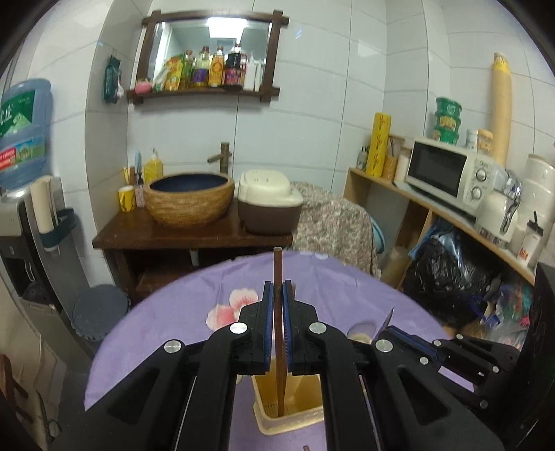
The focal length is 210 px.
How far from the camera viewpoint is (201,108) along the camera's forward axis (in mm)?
870

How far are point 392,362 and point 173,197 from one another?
28.15 inches

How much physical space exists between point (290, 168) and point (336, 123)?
38.3 centimetres

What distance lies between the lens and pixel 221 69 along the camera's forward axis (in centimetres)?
73.5

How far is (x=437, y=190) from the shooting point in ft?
2.341

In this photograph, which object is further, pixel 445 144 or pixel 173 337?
pixel 445 144

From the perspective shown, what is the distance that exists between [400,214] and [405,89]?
0.749 meters

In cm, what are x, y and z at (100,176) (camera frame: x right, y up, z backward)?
(-72.8, 23.1, -62.5)

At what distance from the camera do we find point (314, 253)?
0.626 metres

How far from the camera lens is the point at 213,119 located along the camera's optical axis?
0.915 metres

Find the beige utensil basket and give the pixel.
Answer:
(295, 413)

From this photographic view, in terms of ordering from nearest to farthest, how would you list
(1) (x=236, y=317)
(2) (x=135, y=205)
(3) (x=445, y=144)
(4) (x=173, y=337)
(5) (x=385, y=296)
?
(4) (x=173, y=337) < (1) (x=236, y=317) < (5) (x=385, y=296) < (3) (x=445, y=144) < (2) (x=135, y=205)

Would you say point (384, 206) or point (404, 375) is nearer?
point (404, 375)

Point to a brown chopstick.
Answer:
(278, 312)

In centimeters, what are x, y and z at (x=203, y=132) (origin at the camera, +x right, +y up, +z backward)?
(-37.1, 50.0, -93.2)

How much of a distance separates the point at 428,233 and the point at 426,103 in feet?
2.286

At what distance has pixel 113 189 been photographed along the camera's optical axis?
0.748 m

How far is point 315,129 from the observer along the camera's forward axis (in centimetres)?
106.9

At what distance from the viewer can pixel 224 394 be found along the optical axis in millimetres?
47
